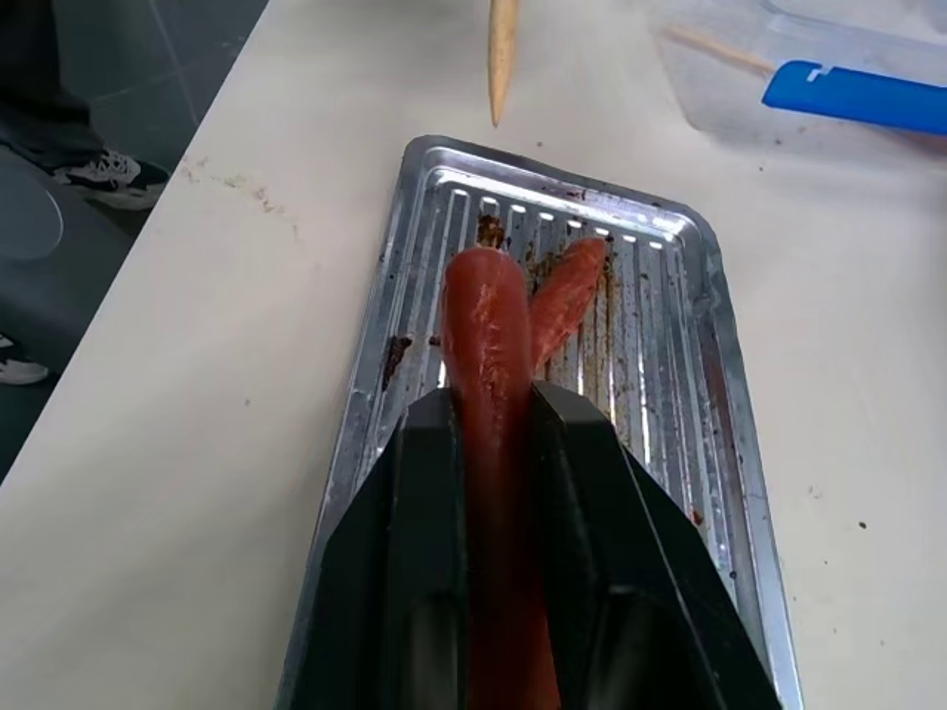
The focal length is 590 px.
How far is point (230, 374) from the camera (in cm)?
17.3
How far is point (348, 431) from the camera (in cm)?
16.5
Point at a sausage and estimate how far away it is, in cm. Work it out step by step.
Pixel: (564, 296)
Endpoints: (540, 286), (584, 314)
Size in the image = sqrt((584 - 540)**2 + (314 - 286)**2) = 52 px
Actual size ~ 1.8 cm
Depth = focal length * actual size / size in the image = 590 * 1.8 / 52 = 20.4 cm
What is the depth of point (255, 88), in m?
0.239
